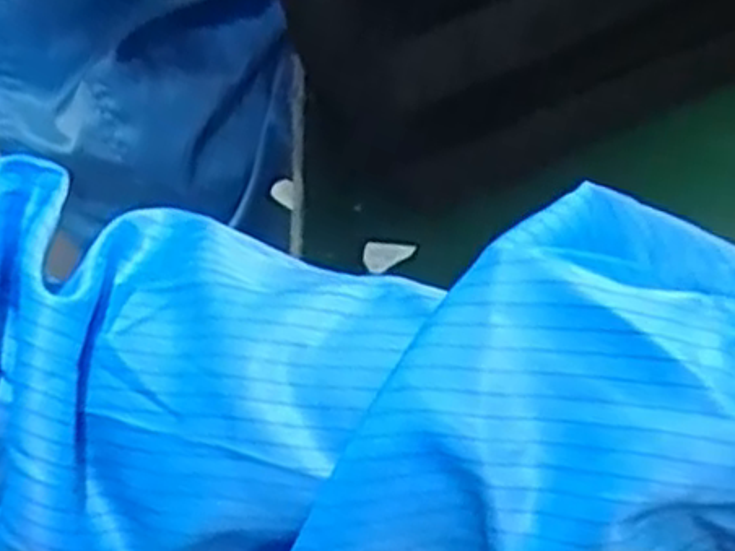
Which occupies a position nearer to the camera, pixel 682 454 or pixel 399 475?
pixel 682 454

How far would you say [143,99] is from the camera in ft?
2.512

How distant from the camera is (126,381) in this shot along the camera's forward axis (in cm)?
27.9

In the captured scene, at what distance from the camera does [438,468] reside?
0.763 ft

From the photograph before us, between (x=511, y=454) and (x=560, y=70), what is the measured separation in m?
0.182

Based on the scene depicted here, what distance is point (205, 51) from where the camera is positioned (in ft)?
2.481

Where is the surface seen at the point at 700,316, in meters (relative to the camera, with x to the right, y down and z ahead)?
(0.071, 0.009, 0.219)

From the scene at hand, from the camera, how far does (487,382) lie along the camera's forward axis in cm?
22.7

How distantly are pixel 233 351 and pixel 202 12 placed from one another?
530 millimetres

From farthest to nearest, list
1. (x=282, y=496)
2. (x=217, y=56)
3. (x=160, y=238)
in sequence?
1. (x=217, y=56)
2. (x=160, y=238)
3. (x=282, y=496)

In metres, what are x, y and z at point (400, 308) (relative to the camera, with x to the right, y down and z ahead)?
(0.009, 0.008, 0.262)

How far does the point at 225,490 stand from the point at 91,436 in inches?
1.72

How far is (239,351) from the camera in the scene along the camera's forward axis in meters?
0.266

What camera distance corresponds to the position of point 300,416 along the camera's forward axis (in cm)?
25.9

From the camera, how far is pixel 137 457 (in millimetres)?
276

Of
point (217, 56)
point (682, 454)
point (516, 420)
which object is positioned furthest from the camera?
point (217, 56)

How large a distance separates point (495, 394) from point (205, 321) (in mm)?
85

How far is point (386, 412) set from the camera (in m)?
0.236

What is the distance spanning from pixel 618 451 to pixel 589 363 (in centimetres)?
1.9

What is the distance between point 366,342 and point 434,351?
30mm

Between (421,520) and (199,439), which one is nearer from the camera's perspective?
(421,520)

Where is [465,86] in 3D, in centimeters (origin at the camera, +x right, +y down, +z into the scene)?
(3.2, -6.2, 34.1)

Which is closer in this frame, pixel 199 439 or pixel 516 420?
pixel 516 420
